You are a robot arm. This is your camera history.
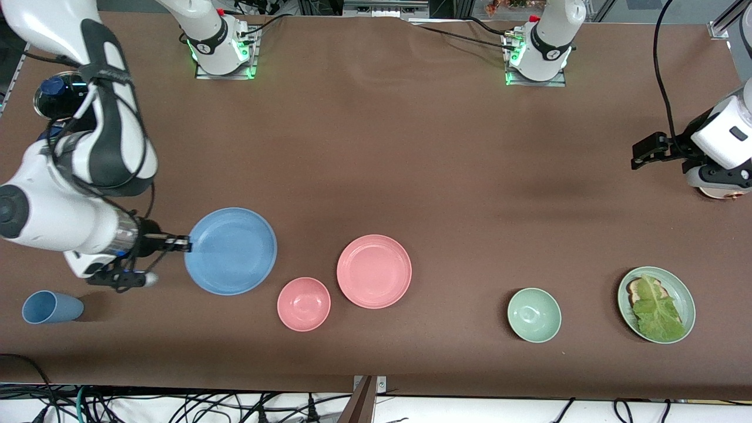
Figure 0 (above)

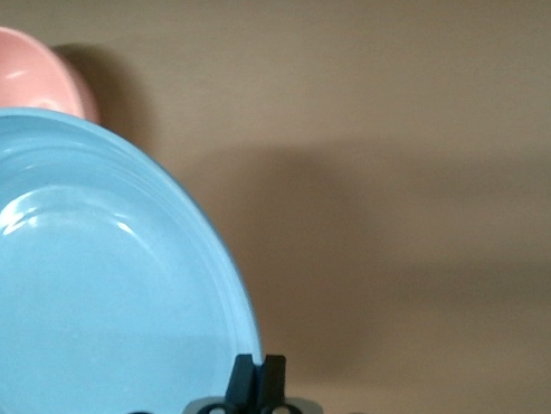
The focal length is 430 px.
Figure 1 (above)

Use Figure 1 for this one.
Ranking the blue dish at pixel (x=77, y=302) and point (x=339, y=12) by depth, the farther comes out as point (x=339, y=12).
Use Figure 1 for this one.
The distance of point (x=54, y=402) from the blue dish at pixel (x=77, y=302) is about two inches.
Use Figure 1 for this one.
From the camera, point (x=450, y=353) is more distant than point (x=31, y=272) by six inches.
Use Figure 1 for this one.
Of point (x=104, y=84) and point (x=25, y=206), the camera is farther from point (x=104, y=84).
